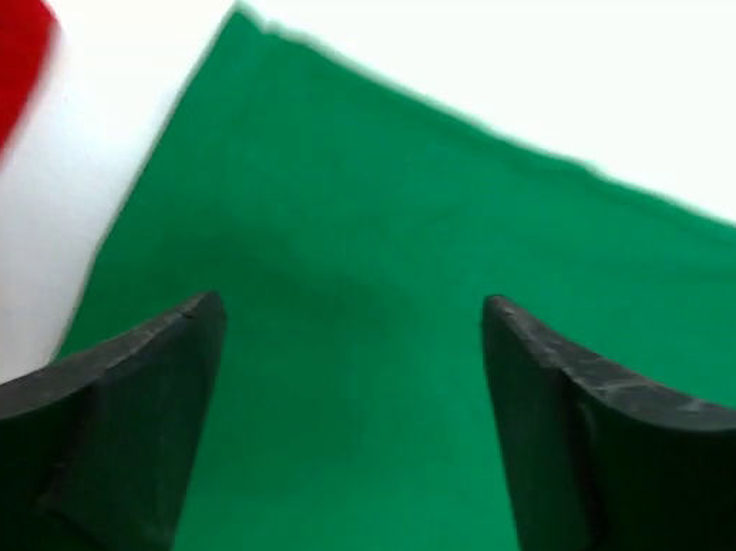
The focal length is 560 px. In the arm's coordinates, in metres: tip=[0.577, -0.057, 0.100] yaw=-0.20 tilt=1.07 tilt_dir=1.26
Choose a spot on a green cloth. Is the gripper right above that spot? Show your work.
Green cloth: pixel (353, 218)
Going straight down, the gripper lands at: (323, 317)
Offset right in the picture: about 0.010 m
Offset up in the picture: about 0.039 m
Picture right, in the arm's axes = (cos(yaw), sin(yaw)) = (cos(-0.20), sin(-0.20)) = (0.980, -0.199)
Picture up, in the arm's axes = (-sin(yaw), cos(yaw)) = (0.199, 0.980)
Move = offset right * picture right + offset up * picture up = 0.010 * (0.980, -0.199) + 0.039 * (0.199, 0.980) = (0.018, 0.036) m
Goal = tip + move = (0.577, -0.057) + (0.018, 0.036) = (0.595, -0.021) m
Length of the move = sqrt(0.018^2 + 0.036^2) = 0.040 m
Lined up (within 0.02 m)? 0.040 >= 0.02, so no
